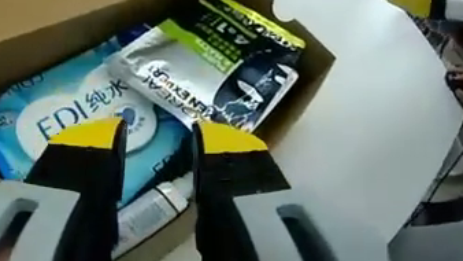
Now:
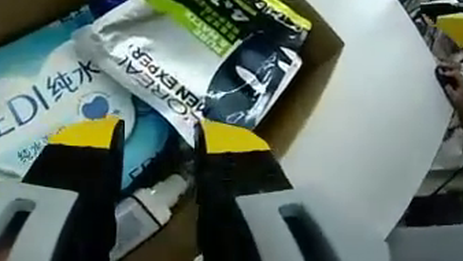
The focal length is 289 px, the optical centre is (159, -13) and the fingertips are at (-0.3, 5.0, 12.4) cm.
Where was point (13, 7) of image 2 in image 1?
[57, 39]
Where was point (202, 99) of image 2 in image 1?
[209, 107]
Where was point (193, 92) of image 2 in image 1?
[202, 102]
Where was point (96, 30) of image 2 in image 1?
[124, 56]
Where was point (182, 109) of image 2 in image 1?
[194, 114]
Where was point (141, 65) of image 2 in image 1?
[161, 81]
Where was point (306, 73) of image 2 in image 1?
[302, 85]
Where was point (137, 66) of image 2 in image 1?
[157, 83]
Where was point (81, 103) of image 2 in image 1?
[113, 113]
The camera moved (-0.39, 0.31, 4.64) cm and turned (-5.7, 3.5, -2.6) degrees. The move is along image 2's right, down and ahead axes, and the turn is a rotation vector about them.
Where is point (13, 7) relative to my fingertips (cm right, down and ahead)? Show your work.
Match in image 1: (57, 39)
Lens distortion: too large to triangulate
Depth ≈ 14.9 cm
Right of the camera ≈ -8.3 cm
Down from the camera ≈ 1.2 cm
From the fingertips = (right, down, depth) - fingertips = (-8.3, 1.2, 14.9) - (-0.3, 5.0, 12.4) = (-8.0, -3.8, 2.5) cm
Between the fingers? no
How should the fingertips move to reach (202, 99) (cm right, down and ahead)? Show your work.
Match in image 1: (209, 107)
Lens distortion: too large to triangulate
Depth ≈ 15.6 cm
Right of the camera ≈ 2.4 cm
Down from the camera ≈ 6.4 cm
From the fingertips = (right, down, depth) - fingertips = (2.4, 6.4, 15.6) - (-0.3, 5.0, 12.4) = (2.7, 1.4, 3.2) cm
Between the fingers? no
